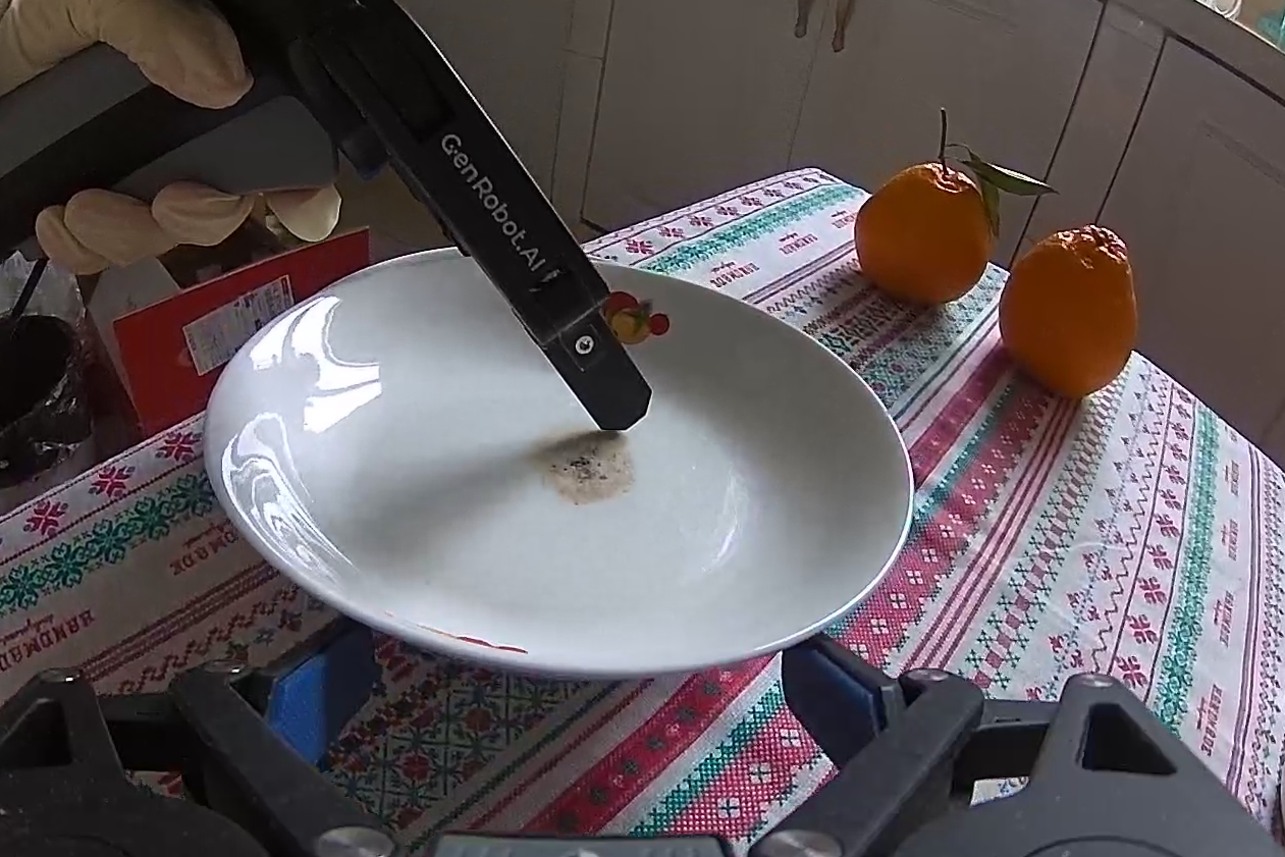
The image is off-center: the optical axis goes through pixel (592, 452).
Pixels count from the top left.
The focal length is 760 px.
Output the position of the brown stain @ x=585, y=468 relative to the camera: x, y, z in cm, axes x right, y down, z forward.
[0.1, 0.4, 18.0]
